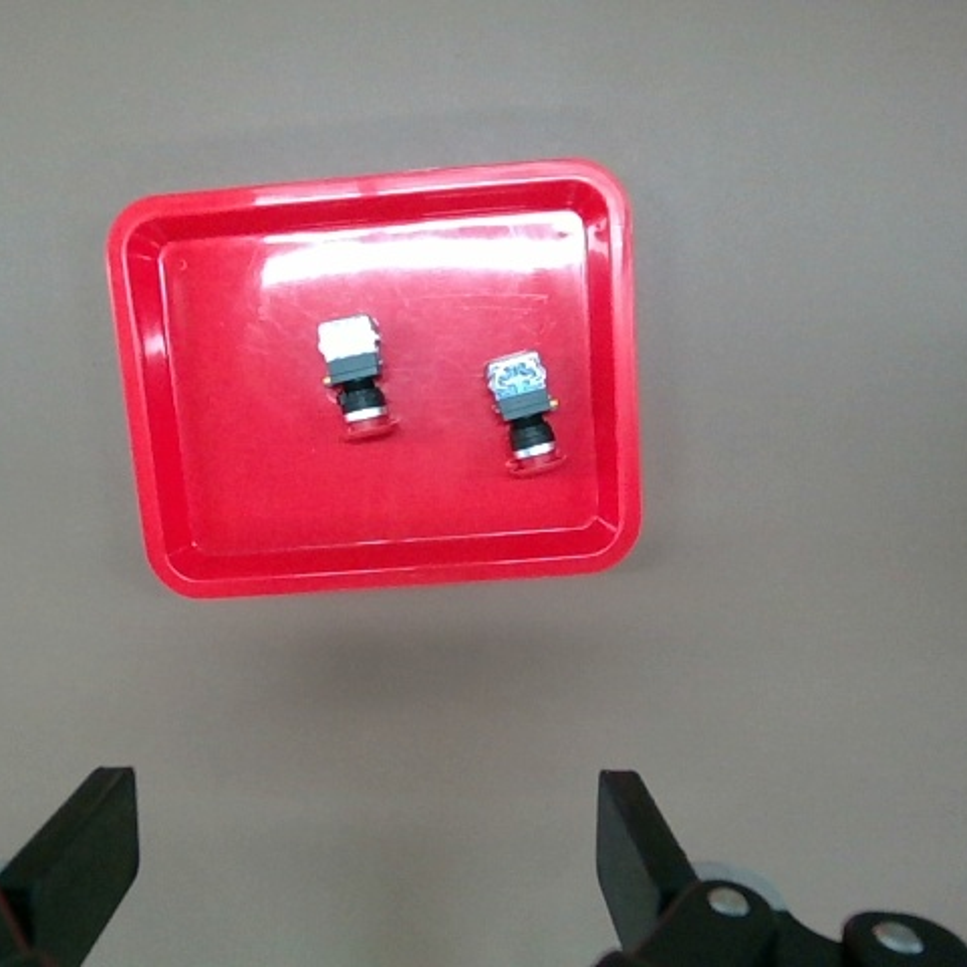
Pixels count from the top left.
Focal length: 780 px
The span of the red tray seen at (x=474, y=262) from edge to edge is 33.6 centimeters.
